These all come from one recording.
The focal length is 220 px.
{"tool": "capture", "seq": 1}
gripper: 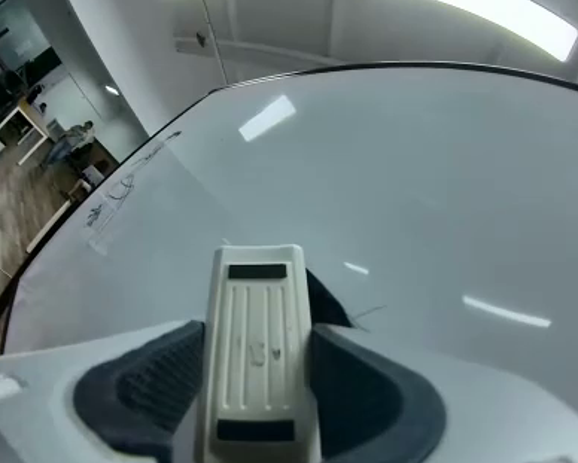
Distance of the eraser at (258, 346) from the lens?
The eraser at (258, 346) sits about 9.4 cm away.

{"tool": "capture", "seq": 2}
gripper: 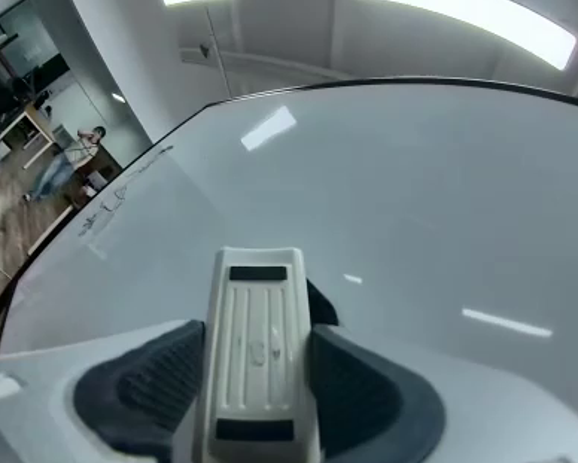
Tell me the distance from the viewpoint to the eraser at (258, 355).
That's 9.2 cm.

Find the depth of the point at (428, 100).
Its depth is about 25.7 cm.

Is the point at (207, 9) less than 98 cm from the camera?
No.

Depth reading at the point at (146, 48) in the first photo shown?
252.1 cm, roughly.

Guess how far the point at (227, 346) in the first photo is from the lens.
Estimated at 9.2 cm.

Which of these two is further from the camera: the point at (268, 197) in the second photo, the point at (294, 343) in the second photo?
The point at (268, 197) in the second photo is further away.

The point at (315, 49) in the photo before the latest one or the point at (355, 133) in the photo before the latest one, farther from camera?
The point at (315, 49) in the photo before the latest one is more distant.

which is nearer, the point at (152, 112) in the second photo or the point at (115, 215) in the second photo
It looks like the point at (115, 215) in the second photo is nearer.

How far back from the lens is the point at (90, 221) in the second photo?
40.6 cm, roughly.

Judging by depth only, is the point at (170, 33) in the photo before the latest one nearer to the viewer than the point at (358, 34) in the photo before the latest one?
No.

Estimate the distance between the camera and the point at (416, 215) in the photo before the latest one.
Its depth is about 15.4 cm.

